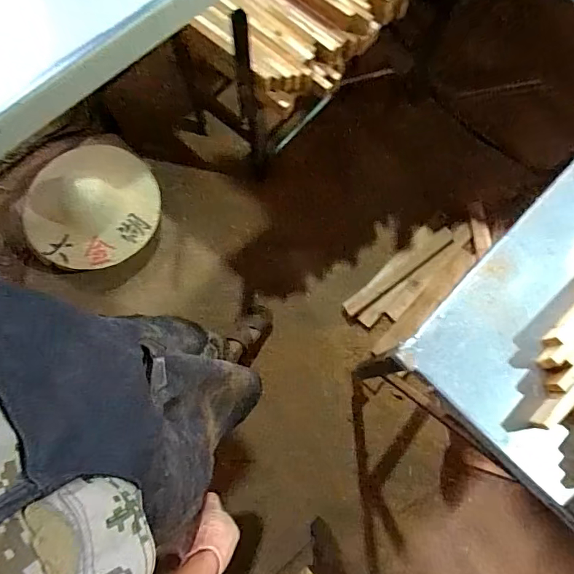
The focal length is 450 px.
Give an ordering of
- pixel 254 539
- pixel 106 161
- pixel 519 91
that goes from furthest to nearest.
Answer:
pixel 519 91 > pixel 106 161 > pixel 254 539

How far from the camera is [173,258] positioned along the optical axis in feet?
5.18

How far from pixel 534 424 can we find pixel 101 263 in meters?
1.27

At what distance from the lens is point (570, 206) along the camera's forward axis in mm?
913

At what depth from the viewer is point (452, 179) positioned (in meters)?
1.56

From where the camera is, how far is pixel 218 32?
110.3cm

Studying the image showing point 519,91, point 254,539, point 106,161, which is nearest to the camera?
point 254,539

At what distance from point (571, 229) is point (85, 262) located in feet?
4.39

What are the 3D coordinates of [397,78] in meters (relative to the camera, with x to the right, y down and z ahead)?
(0.380, -0.713, 1.546)

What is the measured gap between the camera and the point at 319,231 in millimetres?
1573

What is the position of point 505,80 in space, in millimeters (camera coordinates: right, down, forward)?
(854, -808, 1762)

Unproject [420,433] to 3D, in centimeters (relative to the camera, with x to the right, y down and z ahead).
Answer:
(41.1, 45.1, 138.6)

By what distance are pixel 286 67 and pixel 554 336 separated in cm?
83.0

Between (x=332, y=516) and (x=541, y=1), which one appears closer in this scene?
(x=332, y=516)

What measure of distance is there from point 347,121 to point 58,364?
56.94 inches

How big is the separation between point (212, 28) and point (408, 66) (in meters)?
0.74

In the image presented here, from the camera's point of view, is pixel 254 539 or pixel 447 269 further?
pixel 447 269

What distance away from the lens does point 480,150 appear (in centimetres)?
157.1

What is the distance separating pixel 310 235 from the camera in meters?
1.57

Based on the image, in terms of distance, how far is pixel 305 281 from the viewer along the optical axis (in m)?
1.53

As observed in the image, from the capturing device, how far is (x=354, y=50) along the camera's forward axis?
1146 mm

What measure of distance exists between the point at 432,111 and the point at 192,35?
0.88 meters

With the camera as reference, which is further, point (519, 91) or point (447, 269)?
point (519, 91)
